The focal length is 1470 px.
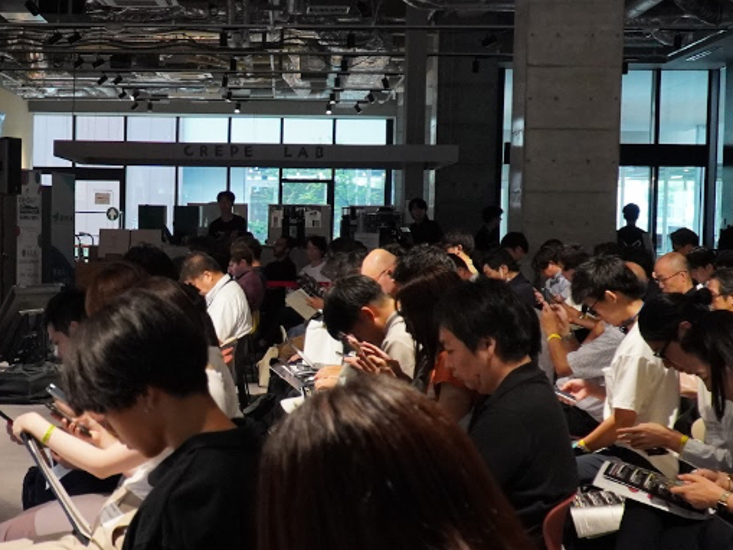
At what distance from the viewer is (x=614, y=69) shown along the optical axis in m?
13.7

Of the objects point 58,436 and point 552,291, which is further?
point 552,291

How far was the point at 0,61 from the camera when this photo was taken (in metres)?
22.6

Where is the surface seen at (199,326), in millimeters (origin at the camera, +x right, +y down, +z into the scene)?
(-329, 101, 2891)

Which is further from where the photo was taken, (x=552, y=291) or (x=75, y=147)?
(x=75, y=147)

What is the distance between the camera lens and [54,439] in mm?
3974

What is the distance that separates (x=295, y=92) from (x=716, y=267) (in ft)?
65.8

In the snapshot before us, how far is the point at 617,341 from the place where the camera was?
20.7ft

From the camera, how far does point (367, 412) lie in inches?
57.4

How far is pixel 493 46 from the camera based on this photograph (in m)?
20.7

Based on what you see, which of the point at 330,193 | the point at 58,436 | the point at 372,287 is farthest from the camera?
the point at 330,193

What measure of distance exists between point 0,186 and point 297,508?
1284 centimetres

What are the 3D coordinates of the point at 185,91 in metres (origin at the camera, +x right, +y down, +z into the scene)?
(-3.35, -3.41, 27.14)

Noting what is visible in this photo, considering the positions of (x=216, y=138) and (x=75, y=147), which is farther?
(x=216, y=138)

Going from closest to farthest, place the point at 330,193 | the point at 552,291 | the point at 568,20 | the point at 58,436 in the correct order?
the point at 58,436 < the point at 552,291 < the point at 568,20 < the point at 330,193

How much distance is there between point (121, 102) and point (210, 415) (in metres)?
27.2

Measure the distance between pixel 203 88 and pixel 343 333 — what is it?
21.2m

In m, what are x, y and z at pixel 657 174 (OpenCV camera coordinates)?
(4.51, -1.57, 24.25)

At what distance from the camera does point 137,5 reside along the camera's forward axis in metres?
17.6

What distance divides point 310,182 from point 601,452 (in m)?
22.8

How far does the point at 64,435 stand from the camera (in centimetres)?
405

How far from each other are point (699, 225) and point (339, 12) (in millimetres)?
7876

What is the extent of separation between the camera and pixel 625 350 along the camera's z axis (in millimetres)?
5169
